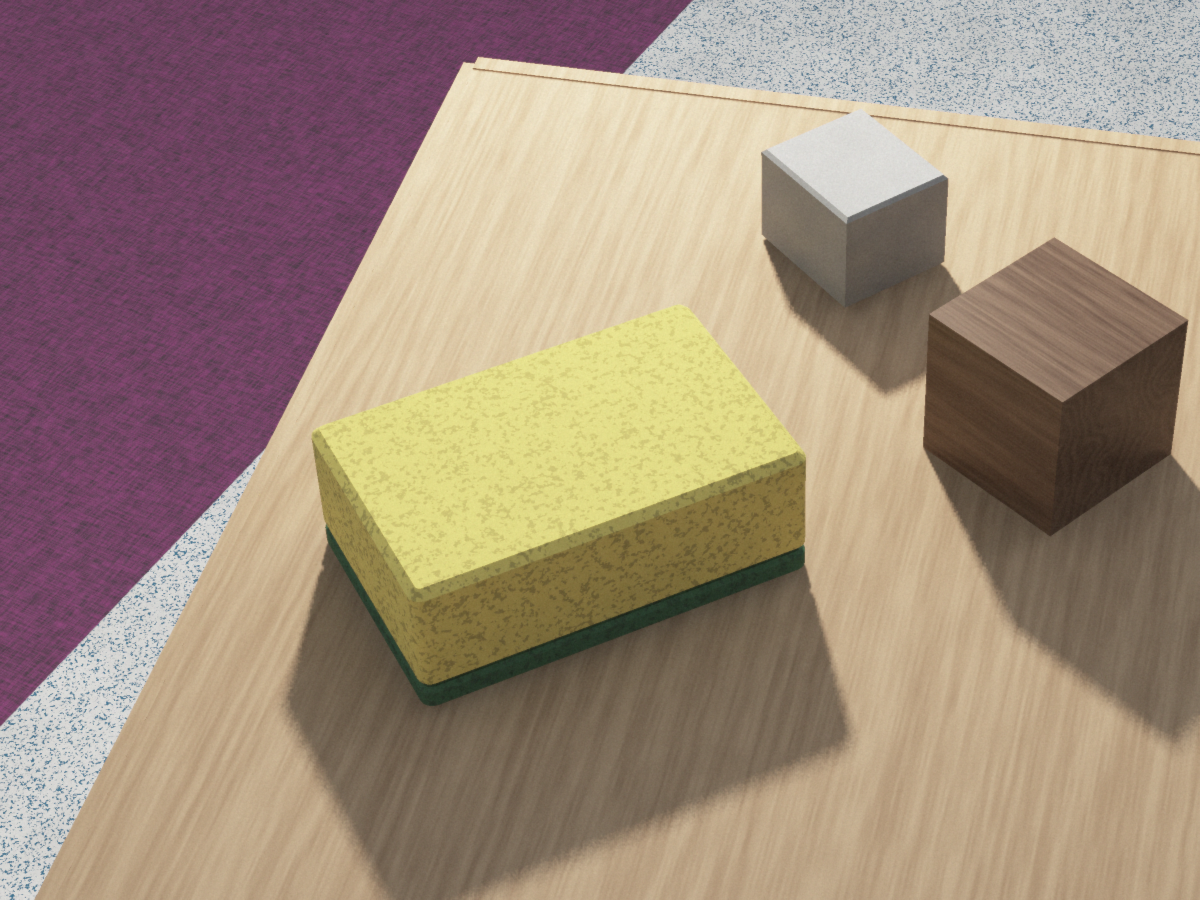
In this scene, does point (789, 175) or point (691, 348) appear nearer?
point (691, 348)

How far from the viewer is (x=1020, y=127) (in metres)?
0.760

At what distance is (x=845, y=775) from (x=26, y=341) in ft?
6.949

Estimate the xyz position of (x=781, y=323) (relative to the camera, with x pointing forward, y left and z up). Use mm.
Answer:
(705, -46, 32)

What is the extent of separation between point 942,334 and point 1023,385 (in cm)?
2.5

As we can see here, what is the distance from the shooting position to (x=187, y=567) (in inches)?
54.21

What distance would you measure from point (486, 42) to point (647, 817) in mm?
2420

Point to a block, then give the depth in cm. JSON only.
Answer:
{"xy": [1052, 384], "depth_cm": 62.1}

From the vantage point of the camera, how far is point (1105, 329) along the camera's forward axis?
634mm

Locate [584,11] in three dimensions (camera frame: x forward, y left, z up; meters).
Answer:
(2.986, 0.017, 0.468)

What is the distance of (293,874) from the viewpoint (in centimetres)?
58.1

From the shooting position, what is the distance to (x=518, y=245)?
732 mm

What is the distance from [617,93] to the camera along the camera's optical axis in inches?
30.73

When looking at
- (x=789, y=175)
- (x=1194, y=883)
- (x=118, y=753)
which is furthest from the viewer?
(x=789, y=175)

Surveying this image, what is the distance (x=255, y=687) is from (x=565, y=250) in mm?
166

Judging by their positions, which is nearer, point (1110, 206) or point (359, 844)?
point (359, 844)

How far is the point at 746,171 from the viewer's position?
0.752 m

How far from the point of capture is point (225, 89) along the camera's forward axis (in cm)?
290.9
